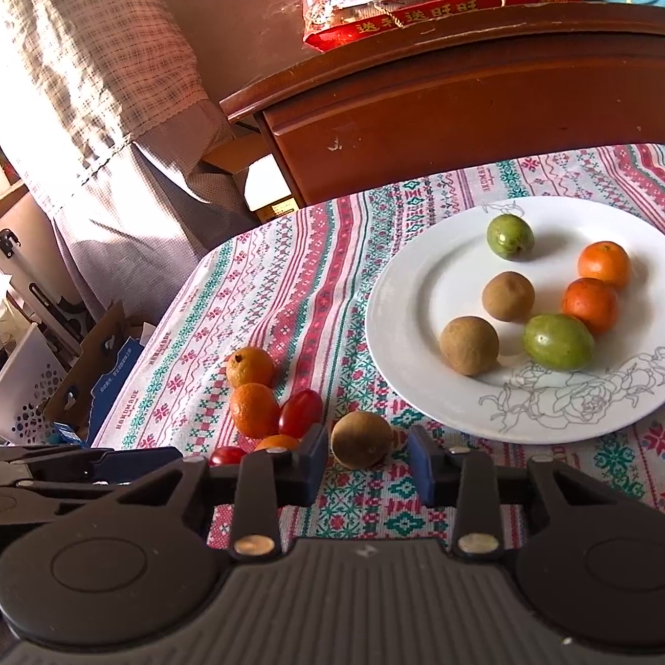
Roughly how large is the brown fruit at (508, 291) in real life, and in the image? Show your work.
True size: about 2.6 cm
Edges: (508, 271), (508, 321)
Size in the image = 321 - 271 = 50 px
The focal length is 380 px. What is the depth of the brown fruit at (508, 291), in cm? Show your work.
Distance = focal length * true size / size in the image = 380 * 2.6 / 50 = 19.8 cm
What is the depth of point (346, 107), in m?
0.318
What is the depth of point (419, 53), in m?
0.262
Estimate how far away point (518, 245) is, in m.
0.216
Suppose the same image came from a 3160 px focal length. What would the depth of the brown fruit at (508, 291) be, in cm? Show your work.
Distance = focal length * true size / size in the image = 3160 * 2.6 / 50 = 164.3 cm
